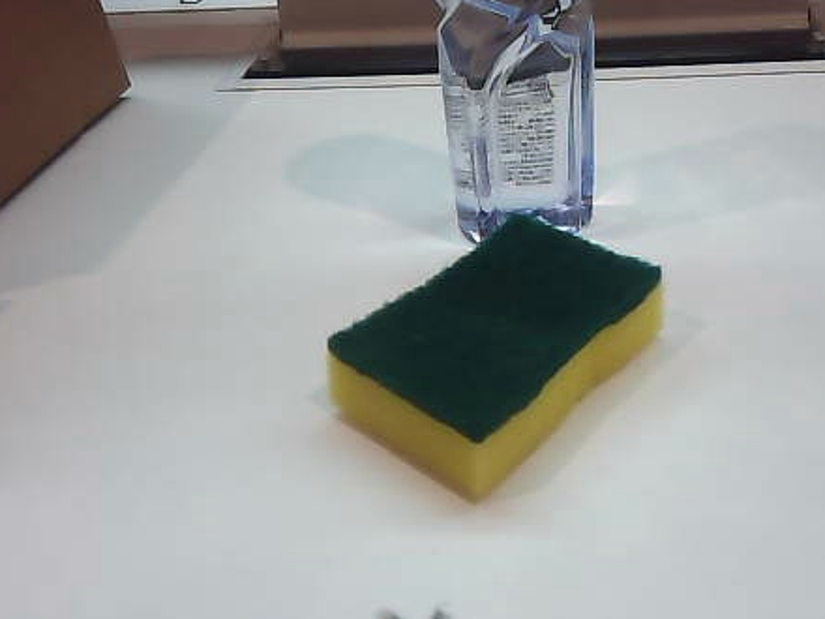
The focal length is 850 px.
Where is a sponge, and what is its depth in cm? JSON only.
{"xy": [495, 346], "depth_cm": 28.2}
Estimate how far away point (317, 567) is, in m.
0.248
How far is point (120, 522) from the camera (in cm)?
26.6
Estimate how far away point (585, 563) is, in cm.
24.3
